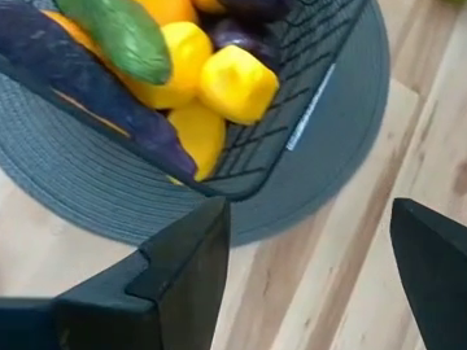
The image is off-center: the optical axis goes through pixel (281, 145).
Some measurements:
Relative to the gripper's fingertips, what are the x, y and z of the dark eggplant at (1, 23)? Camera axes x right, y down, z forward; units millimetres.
(-172, -89, 131)
